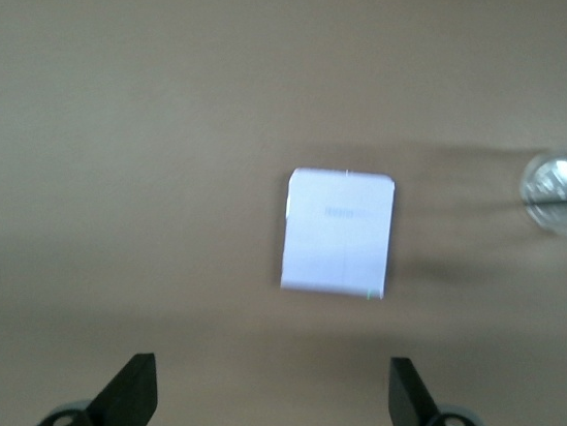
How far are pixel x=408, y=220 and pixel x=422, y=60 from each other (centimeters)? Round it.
12 cm
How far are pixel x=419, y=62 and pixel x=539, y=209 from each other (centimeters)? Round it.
14 cm
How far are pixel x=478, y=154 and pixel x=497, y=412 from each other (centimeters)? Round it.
20 cm
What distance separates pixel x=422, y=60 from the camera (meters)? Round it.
0.29 m
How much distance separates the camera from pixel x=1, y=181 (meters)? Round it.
0.31 m
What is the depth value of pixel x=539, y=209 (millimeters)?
288 mm
